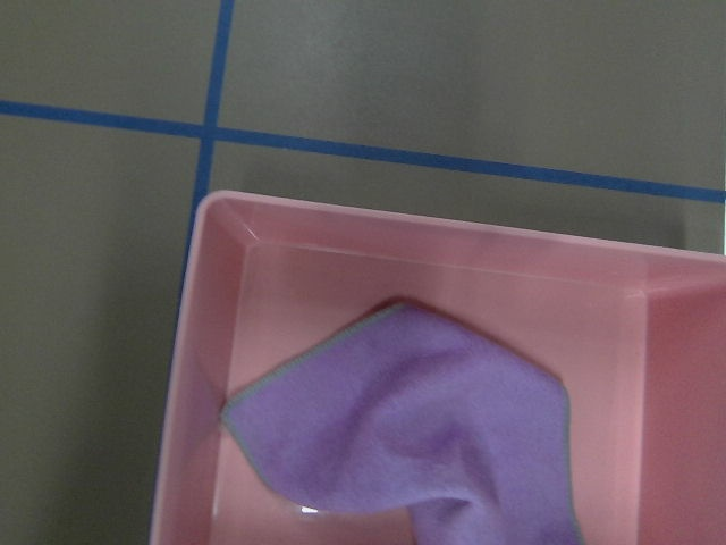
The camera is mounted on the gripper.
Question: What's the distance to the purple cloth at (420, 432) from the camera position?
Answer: 0.350m

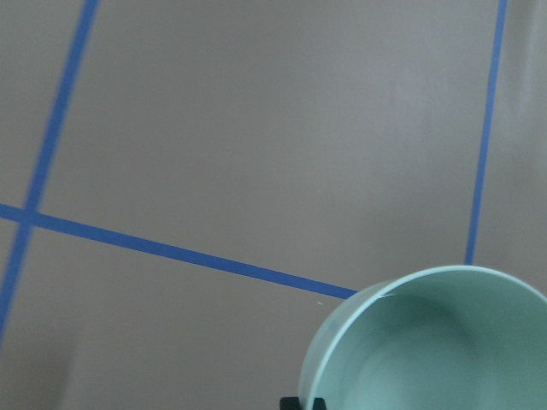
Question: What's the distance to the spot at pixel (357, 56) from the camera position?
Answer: 0.392m

